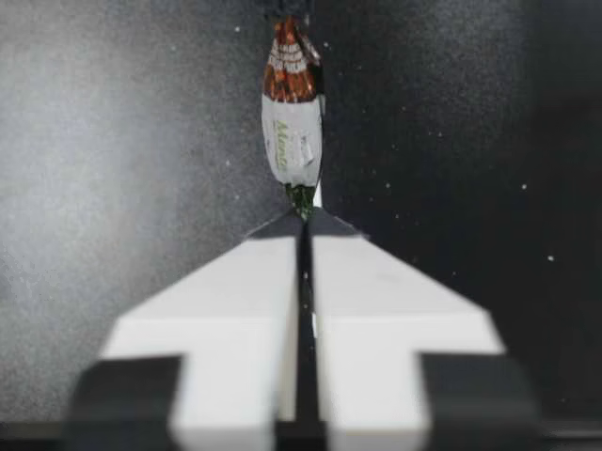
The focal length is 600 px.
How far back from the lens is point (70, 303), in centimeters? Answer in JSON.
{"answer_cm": 35.1}
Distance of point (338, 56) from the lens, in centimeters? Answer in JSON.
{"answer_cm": 34.7}
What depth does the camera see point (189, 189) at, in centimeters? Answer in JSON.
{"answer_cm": 34.9}
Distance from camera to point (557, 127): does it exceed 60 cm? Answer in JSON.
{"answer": false}
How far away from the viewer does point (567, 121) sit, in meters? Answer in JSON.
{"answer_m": 0.337}
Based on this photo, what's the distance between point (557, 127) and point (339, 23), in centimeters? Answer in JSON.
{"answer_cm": 13.8}
